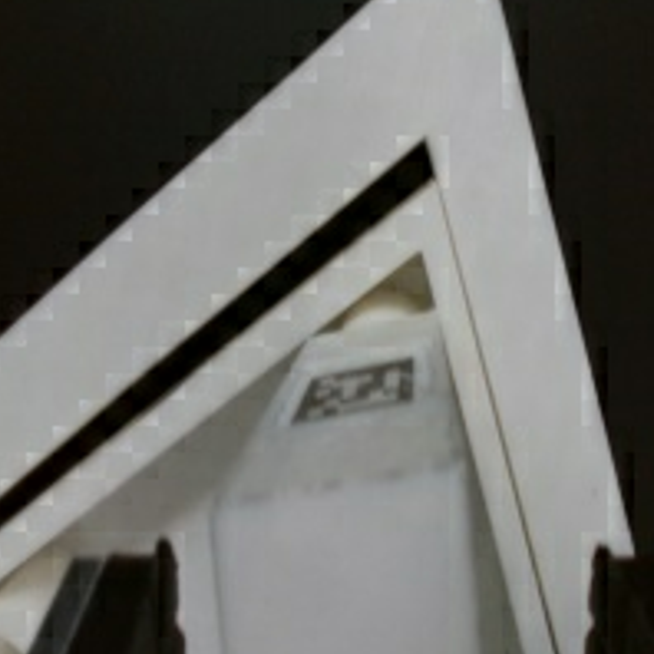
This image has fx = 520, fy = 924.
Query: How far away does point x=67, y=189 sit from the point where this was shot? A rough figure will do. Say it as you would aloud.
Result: sixteen centimetres
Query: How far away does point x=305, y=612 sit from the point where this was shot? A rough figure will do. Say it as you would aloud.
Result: six centimetres
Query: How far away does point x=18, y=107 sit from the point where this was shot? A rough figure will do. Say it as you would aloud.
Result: sixteen centimetres
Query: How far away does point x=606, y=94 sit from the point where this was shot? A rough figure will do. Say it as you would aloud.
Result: thirteen centimetres
